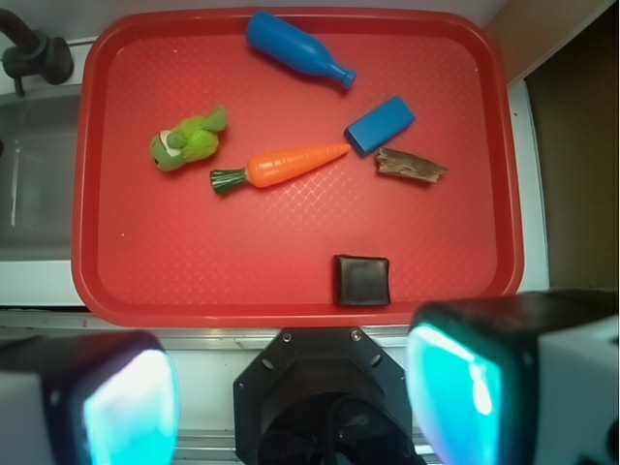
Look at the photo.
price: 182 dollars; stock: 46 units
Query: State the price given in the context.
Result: 182 dollars
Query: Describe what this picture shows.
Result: A red tray beside a sink holds a blue bottle, a blue block, an orange carrot, a green plush toy, a brown bark-like piece and a dark square object, with gripper fingers at the bottom edge.
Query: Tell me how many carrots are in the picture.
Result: There is one carrot.
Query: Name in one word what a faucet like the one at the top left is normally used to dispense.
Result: Water
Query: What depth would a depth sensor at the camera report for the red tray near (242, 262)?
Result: About 28.6 centimetres.
